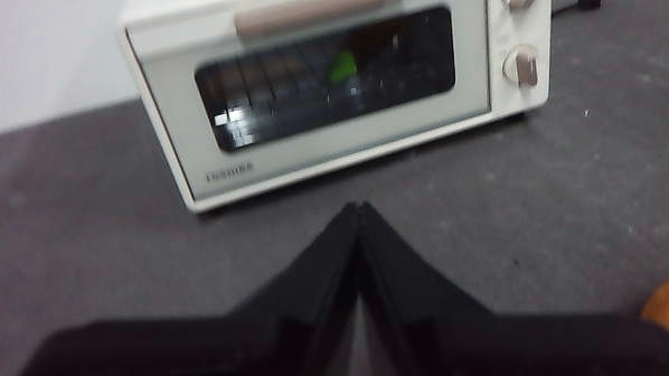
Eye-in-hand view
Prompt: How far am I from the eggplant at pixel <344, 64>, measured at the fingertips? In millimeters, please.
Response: Around 343 mm, I'd say.

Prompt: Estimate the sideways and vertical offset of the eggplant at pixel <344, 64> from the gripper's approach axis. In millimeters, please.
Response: Shift 13 mm to the left and 44 mm down.

